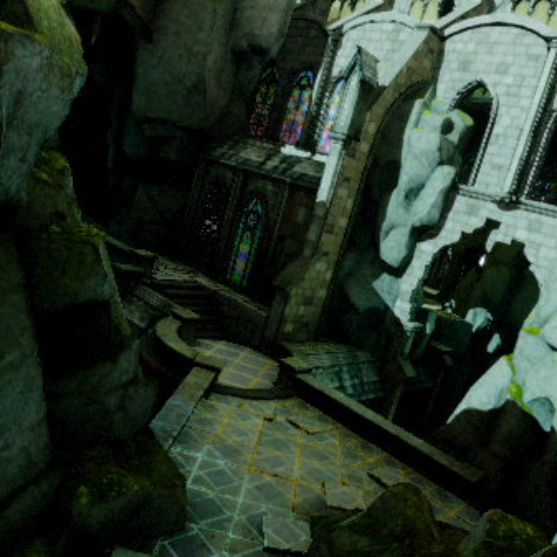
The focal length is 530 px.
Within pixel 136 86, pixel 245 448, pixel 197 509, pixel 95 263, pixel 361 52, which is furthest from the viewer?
pixel 136 86

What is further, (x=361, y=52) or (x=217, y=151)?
(x=217, y=151)

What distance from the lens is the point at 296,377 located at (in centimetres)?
1890

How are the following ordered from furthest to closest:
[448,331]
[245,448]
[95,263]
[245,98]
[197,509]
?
[448,331]
[245,98]
[245,448]
[197,509]
[95,263]

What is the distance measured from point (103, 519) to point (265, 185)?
60.7ft

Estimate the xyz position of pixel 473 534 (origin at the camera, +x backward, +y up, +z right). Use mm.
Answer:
(-7929, -3999, 3055)

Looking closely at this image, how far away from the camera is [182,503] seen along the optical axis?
10463mm

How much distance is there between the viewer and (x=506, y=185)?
2073 cm

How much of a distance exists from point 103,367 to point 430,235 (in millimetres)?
16868

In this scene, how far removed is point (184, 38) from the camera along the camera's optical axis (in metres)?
25.7

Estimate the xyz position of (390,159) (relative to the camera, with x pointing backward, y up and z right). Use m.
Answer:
(-23.26, 5.27, 5.07)

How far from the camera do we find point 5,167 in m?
8.92

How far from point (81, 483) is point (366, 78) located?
17.7 meters

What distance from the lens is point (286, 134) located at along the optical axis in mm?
51818

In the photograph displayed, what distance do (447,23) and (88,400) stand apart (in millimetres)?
22412

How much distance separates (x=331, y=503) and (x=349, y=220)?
1344 centimetres

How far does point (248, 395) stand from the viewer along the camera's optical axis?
1774 centimetres

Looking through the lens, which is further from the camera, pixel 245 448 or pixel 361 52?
pixel 361 52

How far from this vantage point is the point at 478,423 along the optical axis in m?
15.8

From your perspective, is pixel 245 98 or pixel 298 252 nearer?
pixel 298 252

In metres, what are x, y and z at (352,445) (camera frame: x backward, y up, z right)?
(-16.21, -5.21, 2.36)

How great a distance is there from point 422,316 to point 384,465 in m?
11.0

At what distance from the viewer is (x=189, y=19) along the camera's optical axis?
25.5 metres
